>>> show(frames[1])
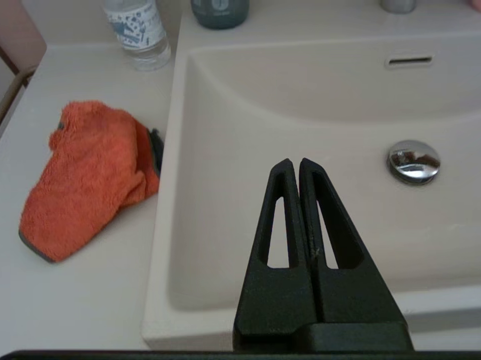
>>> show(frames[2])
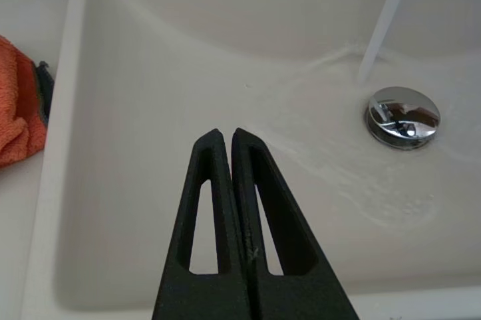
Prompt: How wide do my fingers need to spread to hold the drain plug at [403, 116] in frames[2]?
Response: around 6.8 centimeters

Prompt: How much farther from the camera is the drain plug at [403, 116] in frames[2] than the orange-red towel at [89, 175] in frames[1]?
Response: 11.2 centimeters

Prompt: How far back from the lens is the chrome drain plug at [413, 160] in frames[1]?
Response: around 43.9 centimeters

